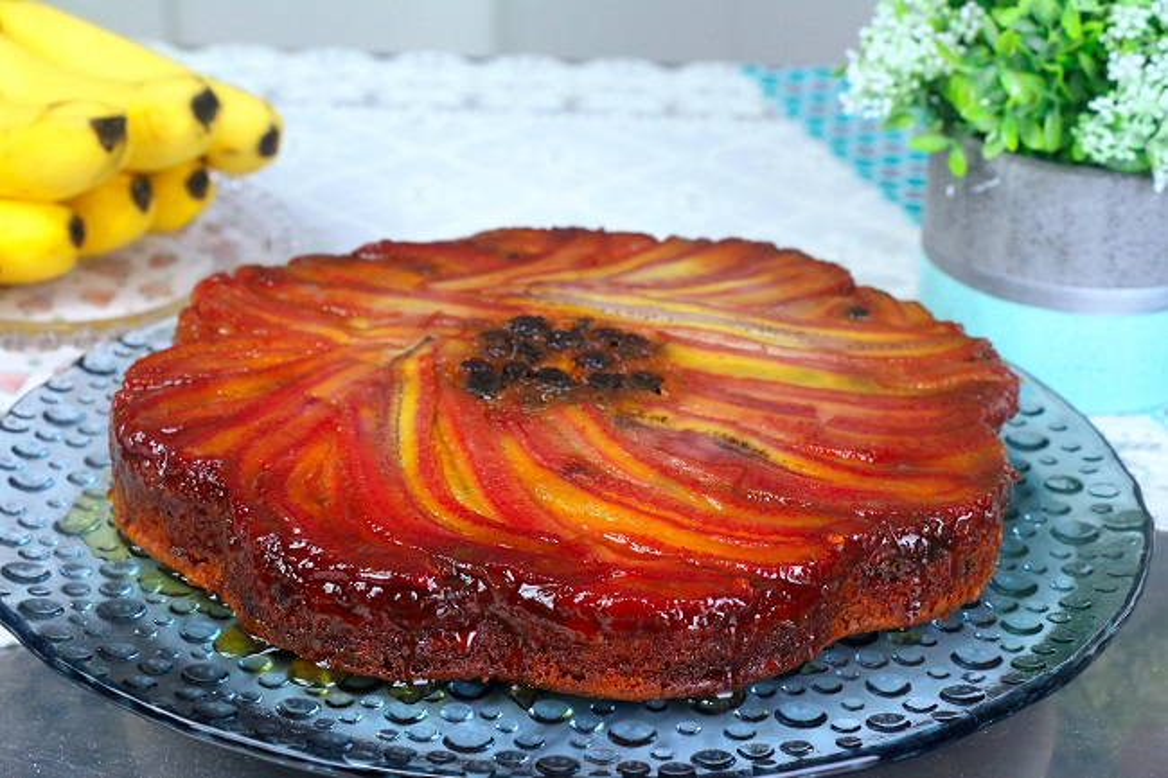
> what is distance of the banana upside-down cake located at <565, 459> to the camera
Close to 68.5 centimeters.
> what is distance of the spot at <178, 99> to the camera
Close to 88.7 centimeters.
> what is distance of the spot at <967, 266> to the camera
Close to 85.9 centimeters.
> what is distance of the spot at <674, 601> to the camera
Close to 62.6 centimeters.
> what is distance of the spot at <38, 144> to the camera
Close to 84.2 centimeters.
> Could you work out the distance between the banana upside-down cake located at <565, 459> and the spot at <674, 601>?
Estimated: 7.4 centimeters.
